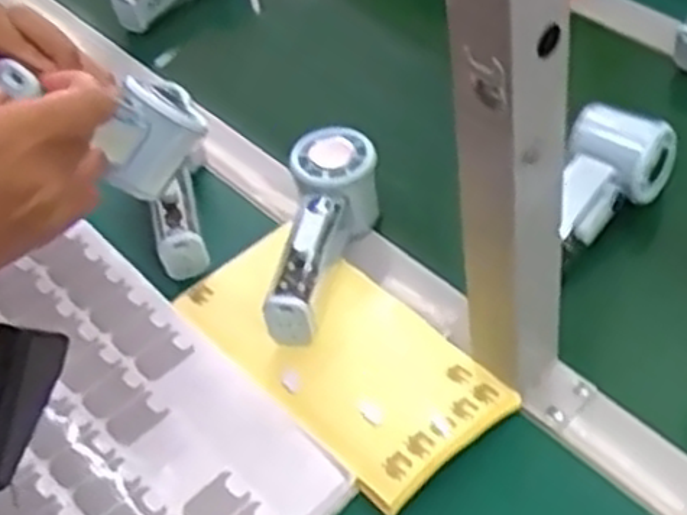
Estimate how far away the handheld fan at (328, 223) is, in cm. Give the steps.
Endpoints: (342, 127), (304, 345)
True size ≈ 14.5 cm
Size in pixels = √((342 - 304)² + (345 - 127)²) = 221 px
Focal length ≈ 960 px
Distance from the camera = focal length × true size / size in pixels = 960 × 14.5 / 221 = 63.0 cm
